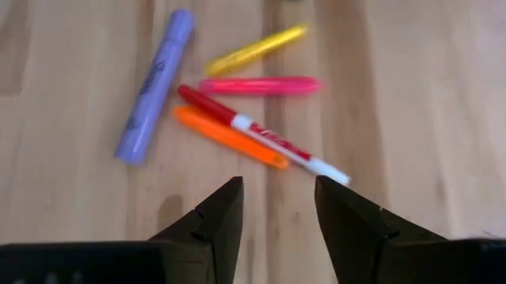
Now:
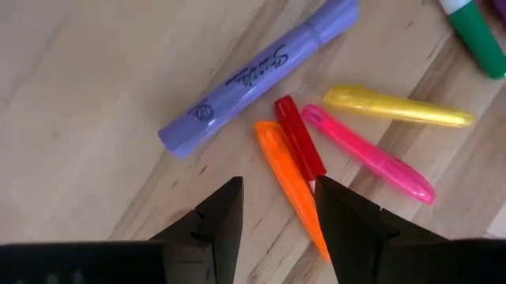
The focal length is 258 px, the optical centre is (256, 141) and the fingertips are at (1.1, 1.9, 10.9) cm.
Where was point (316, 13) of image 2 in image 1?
[167, 30]
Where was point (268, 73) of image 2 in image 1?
[159, 77]
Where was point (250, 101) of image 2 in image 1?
[161, 101]
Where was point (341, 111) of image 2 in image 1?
[225, 72]
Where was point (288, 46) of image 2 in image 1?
[161, 56]
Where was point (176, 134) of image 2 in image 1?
[126, 147]
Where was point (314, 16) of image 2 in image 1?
[167, 30]
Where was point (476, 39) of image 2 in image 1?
out of view
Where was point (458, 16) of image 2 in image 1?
out of view
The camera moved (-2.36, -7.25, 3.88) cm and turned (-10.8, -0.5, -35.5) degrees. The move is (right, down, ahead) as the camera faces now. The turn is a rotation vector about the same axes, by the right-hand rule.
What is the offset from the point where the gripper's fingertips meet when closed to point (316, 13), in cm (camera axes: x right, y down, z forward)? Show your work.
In image 1: (167, 30)
Lens distortion: small
Without the rotation = (167, 30) rotated by (10.8, 0.5, 35.5) degrees = (265, -67)
Shift in y = -67 - 13 = -80 px
Pixels from centre = -67 - 141 = -208 px
Depth = (focal length * move down - pixels from centre * move ahead) / shift = (258 * (-7.25) - (-208) * 3.88) / (-80) = (-1870.5 - (-807.04)) / (-80) = -1063.46 / (-80) = 13.3 cm
Right of the camera: about 3.1 cm
Down from the camera: about -6.8 cm
From the fingertips = (right, down, depth) - fingertips = (3.1, -6.8, 13.3) - (1.1, 1.9, 10.9) = (2.0, -8.7, 2.4) cm
Between the fingers? no
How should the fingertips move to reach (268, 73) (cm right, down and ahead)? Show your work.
In image 1: (159, 77)
Lens distortion: small
Without the rotation = (159, 77) rotated by (10.8, 0.5, 35.5) degrees = (228, -24)
Shift in y = -24 - 73 = -97 px
Pixels from centre = -24 - 141 = -165 px
Depth = (focal length * move down - pixels from centre * move ahead) / shift = (258 * (-7.25) - (-165) * 3.88) / (-97) = (-1870.5 - (-640.2)) / (-97) = -1230.3 / (-97) = 12.7 cm
Right of the camera = (x - centre x) * depth / focal length = (268 - 256) * 12.7 / 258 = 0.6 cm
Down from the camera = (y - centre y) * depth / focal length = (73 - 141) * 12.7 / 258 = -3.3 cm
From the fingertips = (right, down, depth) - fingertips = (0.6, -3.3, 12.7) - (1.1, 1.9, 10.9) = (-0.5, -5.2, 1.8) cm
Between the fingers? no
